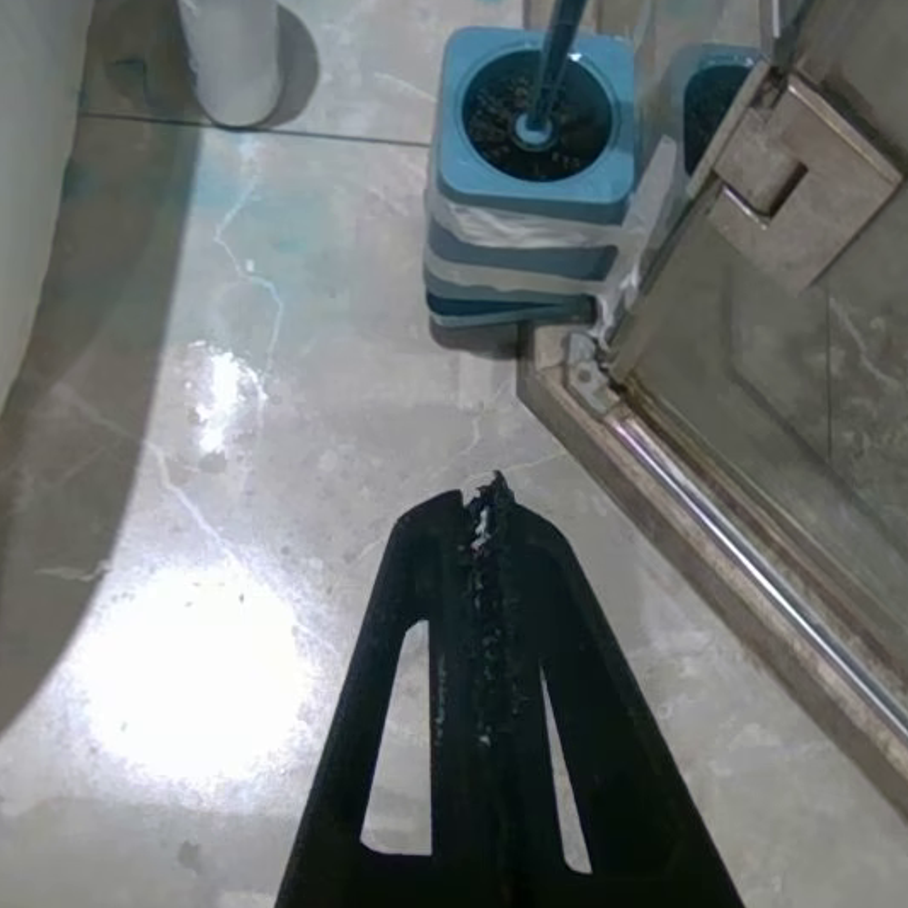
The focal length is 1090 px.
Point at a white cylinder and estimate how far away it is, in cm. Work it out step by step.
Location: (244, 36)
Edges: (188, 52), (277, 39)
Apparent size = sqrt((277 - 188)**2 + (52 - 39)**2) = 90 px
Actual size ~ 5.5 cm
Depth = focal length * actual size / apparent size = 1090 * 5.5 / 90 = 66.6 cm
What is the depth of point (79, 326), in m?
0.690
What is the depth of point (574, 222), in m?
0.547
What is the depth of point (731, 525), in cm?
54.6
